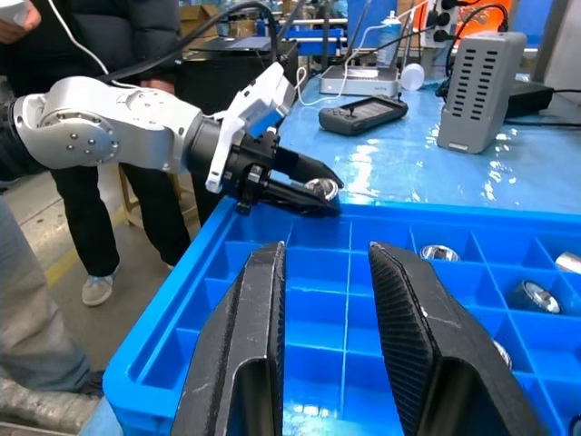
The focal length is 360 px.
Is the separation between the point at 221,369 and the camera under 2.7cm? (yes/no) No.
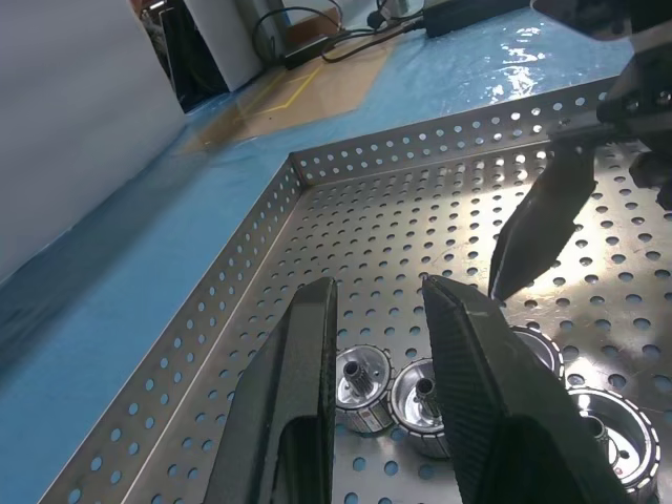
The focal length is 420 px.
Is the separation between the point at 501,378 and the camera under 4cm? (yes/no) No.
